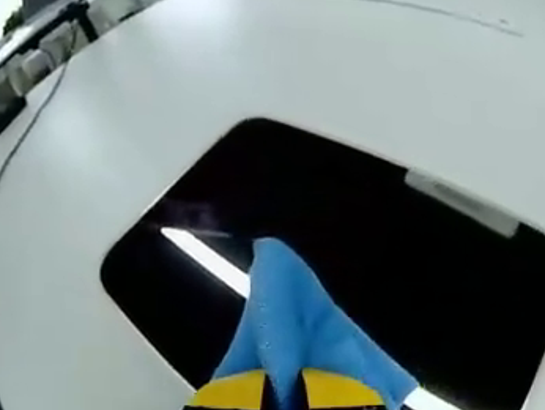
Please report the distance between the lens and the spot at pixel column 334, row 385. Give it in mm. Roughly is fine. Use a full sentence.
The spot at pixel column 334, row 385 sits 90 mm from the camera.
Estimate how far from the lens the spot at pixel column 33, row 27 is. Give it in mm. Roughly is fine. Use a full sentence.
The depth at the spot at pixel column 33, row 27 is 611 mm.
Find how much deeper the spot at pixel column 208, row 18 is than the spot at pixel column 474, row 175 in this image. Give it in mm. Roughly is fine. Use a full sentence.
In this image, the spot at pixel column 208, row 18 is behind the spot at pixel column 474, row 175 by roughly 284 mm.
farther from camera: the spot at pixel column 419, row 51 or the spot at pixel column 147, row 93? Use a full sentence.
Given the spot at pixel column 419, row 51 and the spot at pixel column 147, row 93, the farther one from the lens is the spot at pixel column 147, row 93.
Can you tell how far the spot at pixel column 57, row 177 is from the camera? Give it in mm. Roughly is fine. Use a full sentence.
The spot at pixel column 57, row 177 is at a depth of 271 mm.
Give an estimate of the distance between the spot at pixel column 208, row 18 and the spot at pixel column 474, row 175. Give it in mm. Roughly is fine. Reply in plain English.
Straight-line distance, the spot at pixel column 208, row 18 to the spot at pixel column 474, row 175: 449 mm.
